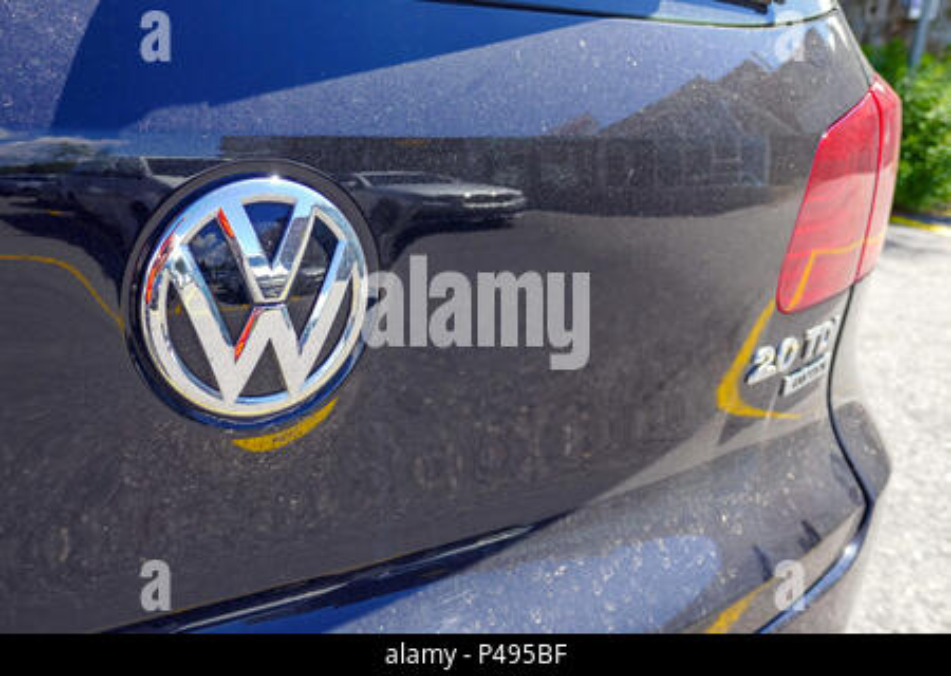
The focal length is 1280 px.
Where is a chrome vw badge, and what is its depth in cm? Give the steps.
Pixel: (254, 298)
Edge pixels: (199, 410), (307, 186)
Size in the image = √((307 - 199)² + (410 - 186)²) = 249 px
Physical size ≈ 12.5 cm
Depth = focal length · physical size / size in the image = 1280 · 12.5 / 249 = 64.3 cm
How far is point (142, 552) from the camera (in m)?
0.68
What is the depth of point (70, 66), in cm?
62.6
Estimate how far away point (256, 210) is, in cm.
63.4
